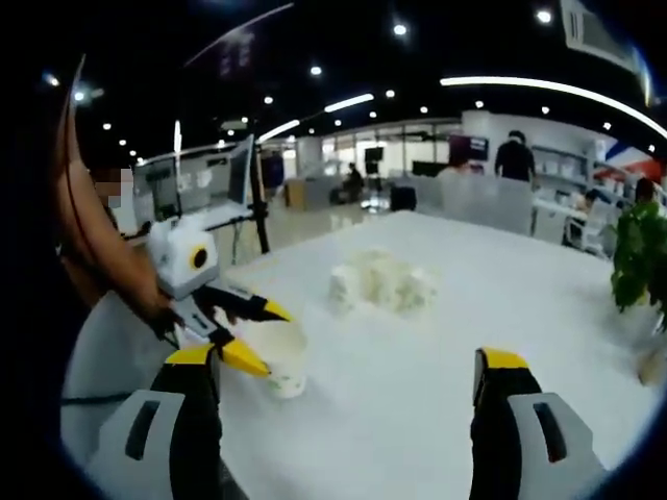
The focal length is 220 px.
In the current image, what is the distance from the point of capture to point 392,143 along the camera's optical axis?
5313 millimetres

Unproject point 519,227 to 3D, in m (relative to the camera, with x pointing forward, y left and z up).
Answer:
(0.827, -0.858, 0.126)

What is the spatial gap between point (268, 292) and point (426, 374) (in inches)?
14.97

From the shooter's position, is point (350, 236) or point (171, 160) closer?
point (350, 236)

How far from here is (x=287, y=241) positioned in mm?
3534

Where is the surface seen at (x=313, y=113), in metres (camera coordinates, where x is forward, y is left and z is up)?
(4.596, 0.763, 3.447)

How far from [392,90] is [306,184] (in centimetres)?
304.8

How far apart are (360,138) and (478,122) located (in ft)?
10.531

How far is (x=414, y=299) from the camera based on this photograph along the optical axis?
35.5 cm

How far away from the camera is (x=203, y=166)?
4.868m

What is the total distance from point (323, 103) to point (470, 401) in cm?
547.3

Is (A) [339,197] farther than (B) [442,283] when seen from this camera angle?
Yes

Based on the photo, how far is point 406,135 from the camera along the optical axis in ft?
16.937

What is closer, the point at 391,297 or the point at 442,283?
the point at 391,297

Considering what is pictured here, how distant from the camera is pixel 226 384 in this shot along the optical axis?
242 millimetres

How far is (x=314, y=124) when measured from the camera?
5.387m

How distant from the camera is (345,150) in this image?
567.3cm

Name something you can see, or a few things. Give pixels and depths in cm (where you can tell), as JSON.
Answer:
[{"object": "plant", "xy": [641, 254]}, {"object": "cup", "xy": [279, 359], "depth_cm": 19.0}]
